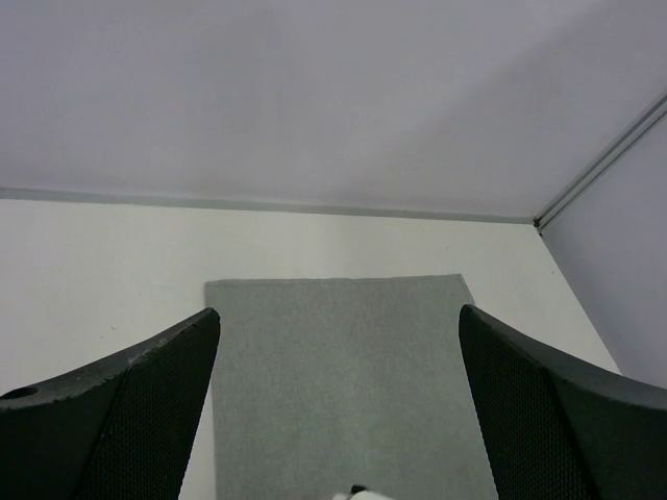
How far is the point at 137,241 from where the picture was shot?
0.641m

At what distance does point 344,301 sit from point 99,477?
623 millimetres

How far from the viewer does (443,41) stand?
576 mm

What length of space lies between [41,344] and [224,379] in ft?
0.768

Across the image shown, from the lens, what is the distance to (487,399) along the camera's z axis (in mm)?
115

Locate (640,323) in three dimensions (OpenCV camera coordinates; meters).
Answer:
(0.616, 0.146, 0.827)

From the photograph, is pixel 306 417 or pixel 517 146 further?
pixel 517 146

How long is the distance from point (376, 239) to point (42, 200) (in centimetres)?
56.6

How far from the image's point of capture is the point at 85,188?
0.650m

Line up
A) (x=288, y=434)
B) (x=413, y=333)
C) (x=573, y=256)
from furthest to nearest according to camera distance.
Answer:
(x=573, y=256)
(x=413, y=333)
(x=288, y=434)

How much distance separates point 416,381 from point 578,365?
1.953 feet

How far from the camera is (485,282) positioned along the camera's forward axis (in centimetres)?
82.4

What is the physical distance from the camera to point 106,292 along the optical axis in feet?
1.902

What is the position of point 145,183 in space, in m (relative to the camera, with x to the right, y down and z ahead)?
(-0.320, -0.113, 0.669)

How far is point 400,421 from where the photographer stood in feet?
1.977

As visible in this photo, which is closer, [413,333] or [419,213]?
[413,333]

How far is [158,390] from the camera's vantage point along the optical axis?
0.320 feet

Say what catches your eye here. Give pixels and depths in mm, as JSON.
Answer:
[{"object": "napkin", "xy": [344, 365], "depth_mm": 627}]
